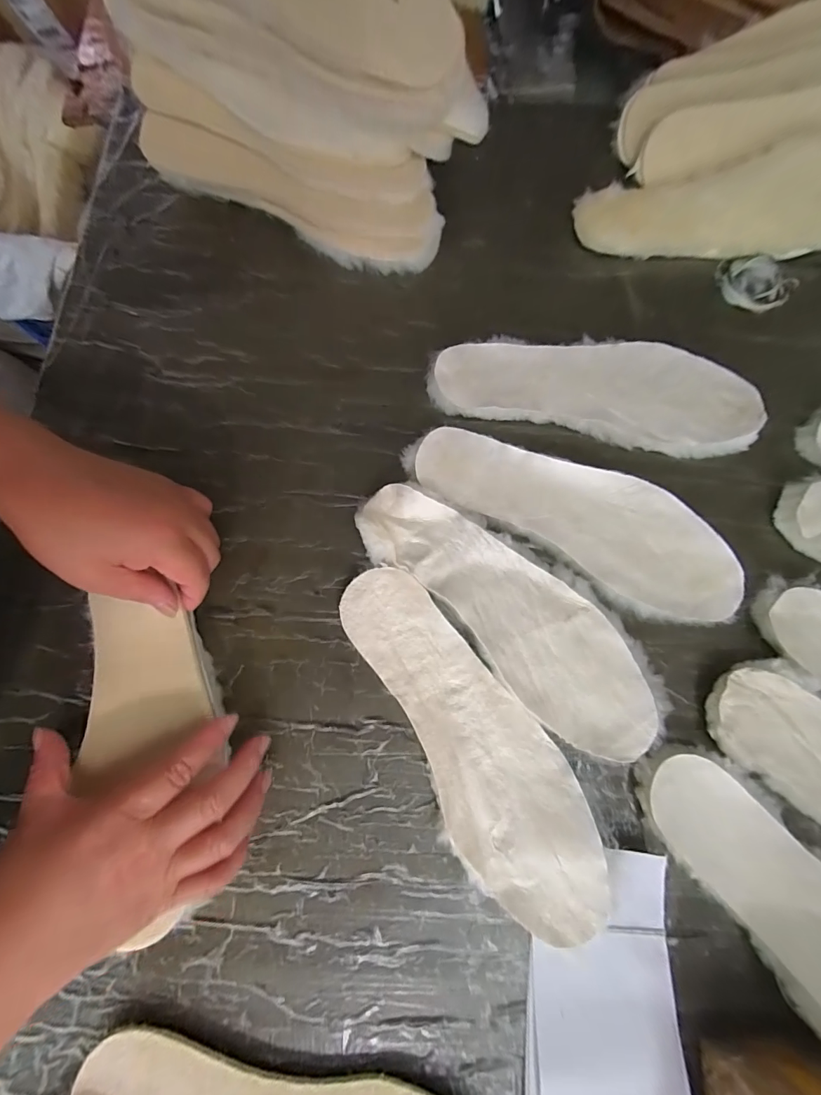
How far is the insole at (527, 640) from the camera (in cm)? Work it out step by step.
Edge pixels: (382, 488), (652, 745)
True size ~ 28.0 cm
Apparent size = sqrt((652 - 382)**2 + (745 - 488)**2) = 373 px
Focal length ~ 420 px
Depth = focal length * true size / apparent size = 420 * 28.0 / 373 = 31.5 cm
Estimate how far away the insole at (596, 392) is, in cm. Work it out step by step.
Edge pixels: (434, 358), (767, 417)
True size ~ 29.6 cm
Apparent size = sqrt((767 - 434)**2 + (417 - 358)**2) = 338 px
Depth = focal length * true size / apparent size = 420 * 29.6 / 338 = 36.8 cm
